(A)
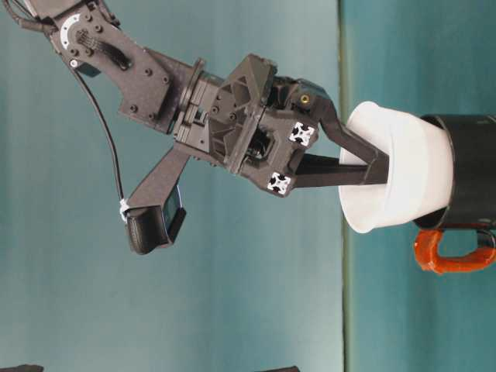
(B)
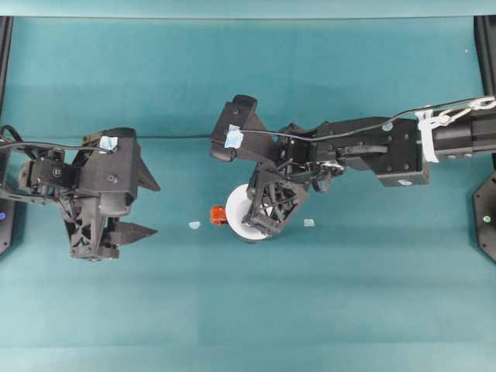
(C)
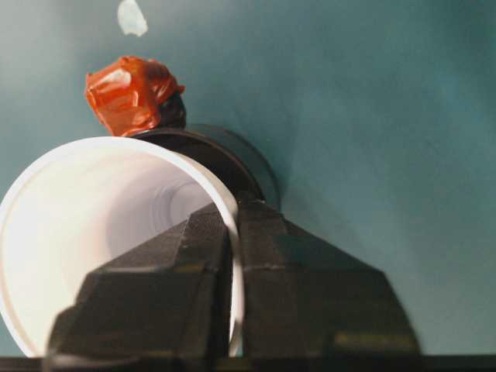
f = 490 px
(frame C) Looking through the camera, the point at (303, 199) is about 229 mm away.
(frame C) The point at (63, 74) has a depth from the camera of 231 mm.
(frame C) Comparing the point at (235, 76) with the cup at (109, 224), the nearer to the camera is the cup at (109, 224).
